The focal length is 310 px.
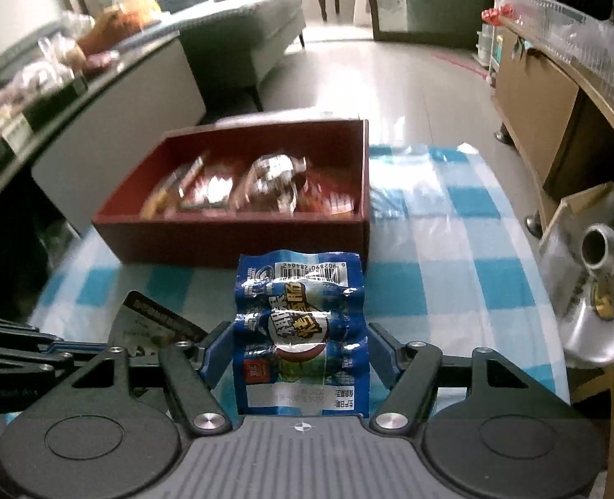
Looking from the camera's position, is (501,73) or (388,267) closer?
(388,267)

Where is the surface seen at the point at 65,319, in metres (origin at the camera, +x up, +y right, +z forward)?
(-0.081, -0.289, 0.278)

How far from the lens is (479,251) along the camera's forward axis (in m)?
0.27

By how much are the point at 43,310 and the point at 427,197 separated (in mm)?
523

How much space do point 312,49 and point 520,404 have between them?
5.942 ft

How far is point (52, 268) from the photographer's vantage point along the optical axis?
41.2cm

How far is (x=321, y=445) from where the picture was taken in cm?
4.9

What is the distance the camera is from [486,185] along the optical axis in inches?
12.77

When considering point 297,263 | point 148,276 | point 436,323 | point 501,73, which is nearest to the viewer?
point 297,263

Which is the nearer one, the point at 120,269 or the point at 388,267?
the point at 388,267

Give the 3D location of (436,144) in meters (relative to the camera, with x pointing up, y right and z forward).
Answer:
(0.298, 0.363, 0.778)

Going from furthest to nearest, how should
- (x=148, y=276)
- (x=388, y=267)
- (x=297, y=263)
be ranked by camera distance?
(x=148, y=276), (x=388, y=267), (x=297, y=263)

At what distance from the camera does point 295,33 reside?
122.3cm

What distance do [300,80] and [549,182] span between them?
1051mm

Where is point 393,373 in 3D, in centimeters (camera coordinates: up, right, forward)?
(-4.0, 2.8, 9.0)

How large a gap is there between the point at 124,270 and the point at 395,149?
0.38m

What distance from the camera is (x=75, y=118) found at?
425 millimetres

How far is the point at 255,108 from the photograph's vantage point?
1040mm

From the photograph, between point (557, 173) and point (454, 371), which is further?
point (557, 173)

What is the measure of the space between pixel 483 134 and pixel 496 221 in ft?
2.27

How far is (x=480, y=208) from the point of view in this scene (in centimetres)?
30.1

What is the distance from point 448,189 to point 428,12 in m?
1.68

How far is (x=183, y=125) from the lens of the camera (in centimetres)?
77.7
